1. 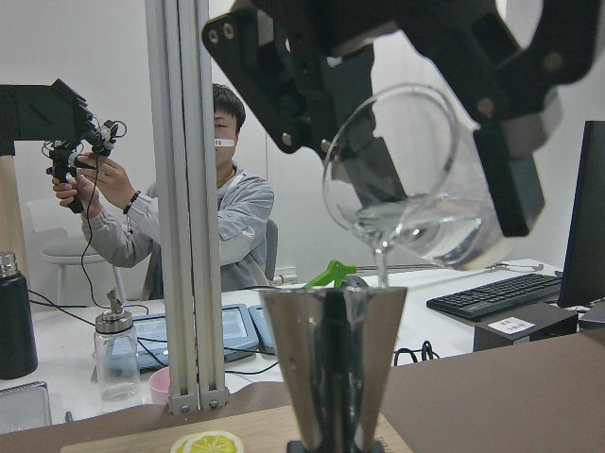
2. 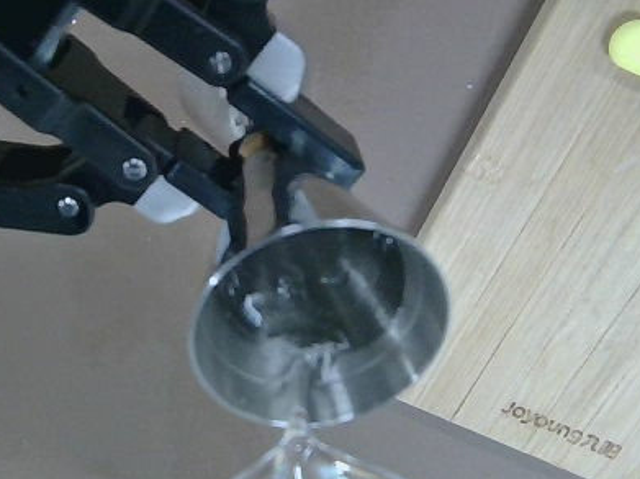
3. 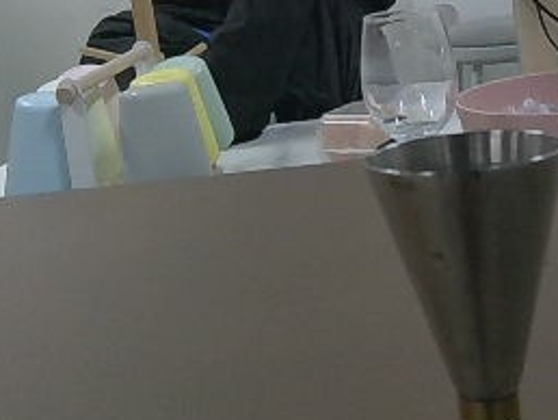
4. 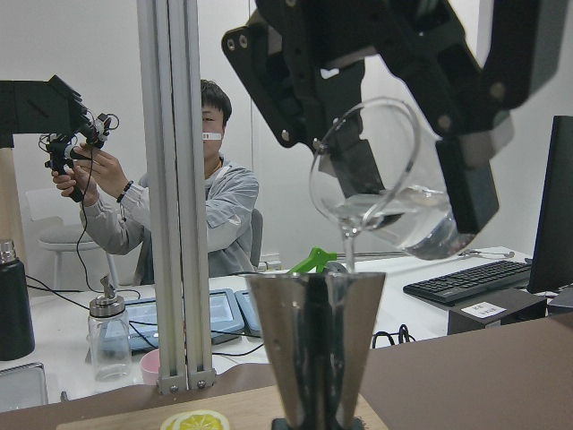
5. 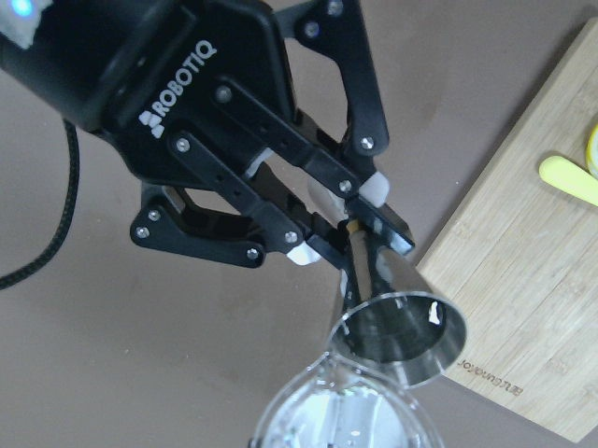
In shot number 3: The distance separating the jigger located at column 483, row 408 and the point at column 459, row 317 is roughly 28 mm.
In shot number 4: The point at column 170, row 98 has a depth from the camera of 453 mm.
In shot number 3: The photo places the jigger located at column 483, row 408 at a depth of 246 mm.
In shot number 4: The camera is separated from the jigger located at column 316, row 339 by 123 mm.
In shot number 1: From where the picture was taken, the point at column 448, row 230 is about 180 mm away.
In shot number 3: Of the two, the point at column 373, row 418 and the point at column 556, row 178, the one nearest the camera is the point at column 556, row 178.
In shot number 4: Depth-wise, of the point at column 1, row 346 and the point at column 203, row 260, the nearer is the point at column 203, row 260.
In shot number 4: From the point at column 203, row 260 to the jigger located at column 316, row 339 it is 387 mm.
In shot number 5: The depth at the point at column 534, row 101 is 343 mm.
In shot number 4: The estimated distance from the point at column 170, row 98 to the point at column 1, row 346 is 647 mm.
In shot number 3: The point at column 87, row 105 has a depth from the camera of 854 mm.
